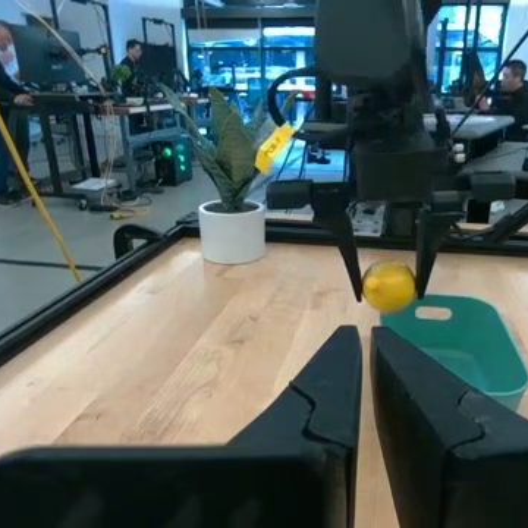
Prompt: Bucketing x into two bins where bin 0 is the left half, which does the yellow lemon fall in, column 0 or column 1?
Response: Column 1.

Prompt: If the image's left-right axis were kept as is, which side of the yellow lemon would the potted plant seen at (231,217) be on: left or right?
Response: Left.

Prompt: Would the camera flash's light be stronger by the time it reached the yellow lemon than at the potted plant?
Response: Yes.

